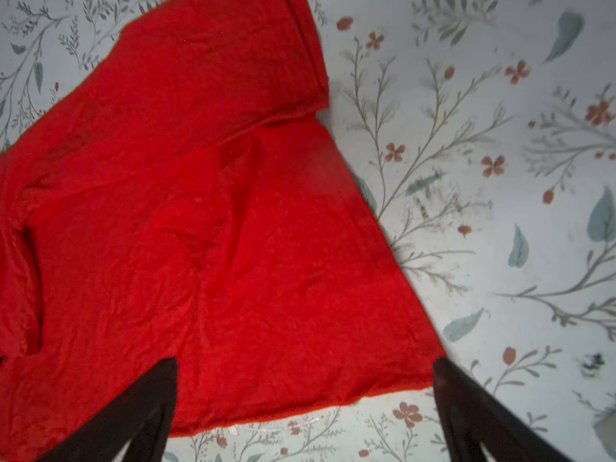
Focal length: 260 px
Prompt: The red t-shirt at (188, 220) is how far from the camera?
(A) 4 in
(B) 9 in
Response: B

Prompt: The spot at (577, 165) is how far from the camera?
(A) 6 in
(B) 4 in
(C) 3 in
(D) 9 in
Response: A

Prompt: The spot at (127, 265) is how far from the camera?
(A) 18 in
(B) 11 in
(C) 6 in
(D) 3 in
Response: B

